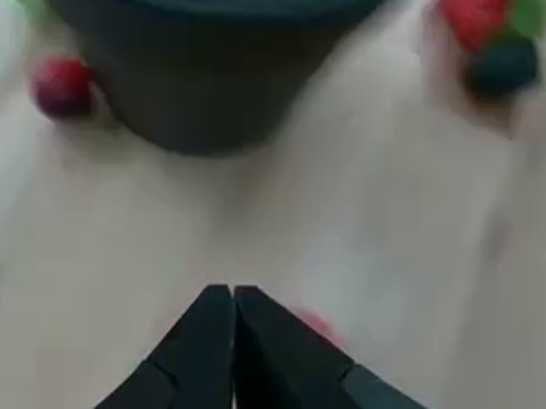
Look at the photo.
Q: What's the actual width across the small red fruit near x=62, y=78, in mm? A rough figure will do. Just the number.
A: 21
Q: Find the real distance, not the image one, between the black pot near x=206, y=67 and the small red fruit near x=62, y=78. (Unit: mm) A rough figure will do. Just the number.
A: 86
